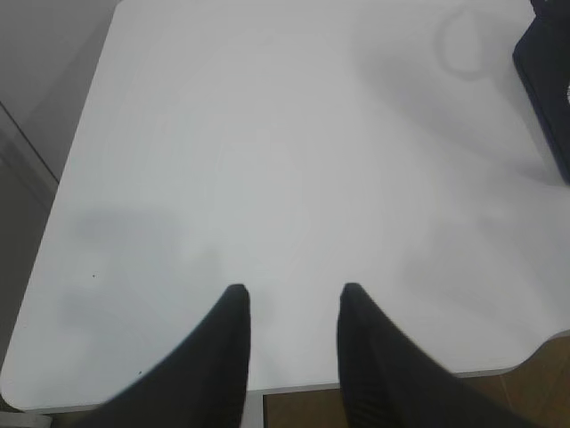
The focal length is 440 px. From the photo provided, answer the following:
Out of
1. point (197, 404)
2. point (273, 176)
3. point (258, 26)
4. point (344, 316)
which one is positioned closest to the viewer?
point (197, 404)

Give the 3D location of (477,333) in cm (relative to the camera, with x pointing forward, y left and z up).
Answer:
(32.3, -14.1, -9.8)

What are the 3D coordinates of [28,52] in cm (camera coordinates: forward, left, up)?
(63.9, 37.1, 21.3)

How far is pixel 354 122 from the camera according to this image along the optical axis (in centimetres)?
46.5

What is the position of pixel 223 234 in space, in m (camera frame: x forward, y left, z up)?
(0.373, 0.052, -0.030)

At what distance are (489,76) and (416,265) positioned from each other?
0.291 meters

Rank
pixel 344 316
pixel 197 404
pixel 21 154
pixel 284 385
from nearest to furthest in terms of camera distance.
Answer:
pixel 197 404, pixel 344 316, pixel 284 385, pixel 21 154

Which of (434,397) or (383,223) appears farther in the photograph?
(383,223)

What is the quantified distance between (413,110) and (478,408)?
0.456 m

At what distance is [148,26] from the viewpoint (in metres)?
0.579

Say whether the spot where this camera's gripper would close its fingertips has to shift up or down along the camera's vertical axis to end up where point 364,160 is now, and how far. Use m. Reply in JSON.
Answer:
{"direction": "up", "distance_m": 0.074}

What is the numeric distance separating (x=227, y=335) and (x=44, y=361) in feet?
0.937

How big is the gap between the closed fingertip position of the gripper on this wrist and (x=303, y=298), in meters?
0.222

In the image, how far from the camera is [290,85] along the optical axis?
19.62 inches

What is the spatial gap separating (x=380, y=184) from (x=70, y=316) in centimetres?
28.1

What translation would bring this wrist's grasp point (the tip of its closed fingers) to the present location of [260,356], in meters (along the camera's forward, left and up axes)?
(0.193, 0.020, -0.076)

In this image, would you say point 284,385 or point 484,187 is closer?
point 284,385

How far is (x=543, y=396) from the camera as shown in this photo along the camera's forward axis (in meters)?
1.018

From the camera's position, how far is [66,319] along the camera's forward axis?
0.329 m

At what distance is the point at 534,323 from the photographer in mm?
331

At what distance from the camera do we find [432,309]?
0.335m

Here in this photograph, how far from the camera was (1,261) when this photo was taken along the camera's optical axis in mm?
763

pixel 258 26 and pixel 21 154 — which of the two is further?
pixel 21 154

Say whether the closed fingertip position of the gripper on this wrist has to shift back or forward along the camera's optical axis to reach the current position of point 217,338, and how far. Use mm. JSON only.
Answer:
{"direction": "back", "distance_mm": 32}

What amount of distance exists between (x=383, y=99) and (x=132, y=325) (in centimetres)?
34.9

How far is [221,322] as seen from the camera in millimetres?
94

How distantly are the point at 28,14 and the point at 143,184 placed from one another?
37.2 centimetres
